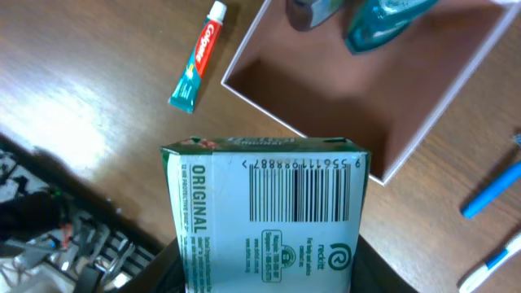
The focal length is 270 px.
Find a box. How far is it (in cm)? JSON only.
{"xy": [266, 192], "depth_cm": 6.4}
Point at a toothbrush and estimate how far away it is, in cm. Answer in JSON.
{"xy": [475, 280], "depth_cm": 34.0}
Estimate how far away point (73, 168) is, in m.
0.417
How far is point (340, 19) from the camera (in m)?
0.327
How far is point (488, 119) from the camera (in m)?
0.317
